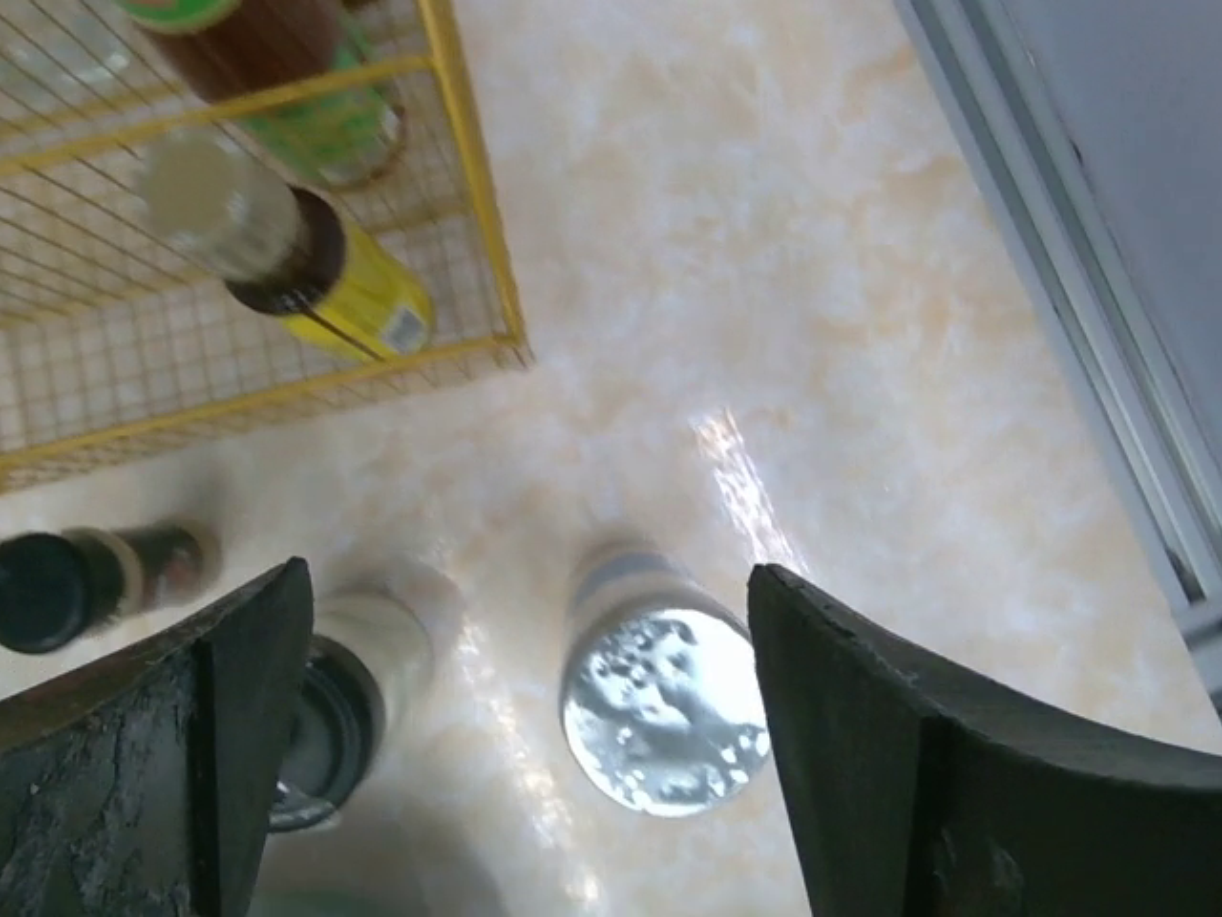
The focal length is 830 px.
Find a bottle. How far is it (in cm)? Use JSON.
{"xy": [304, 268], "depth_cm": 21.8}
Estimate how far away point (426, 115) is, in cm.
36.7
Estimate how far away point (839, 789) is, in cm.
10.3
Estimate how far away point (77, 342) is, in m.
0.377
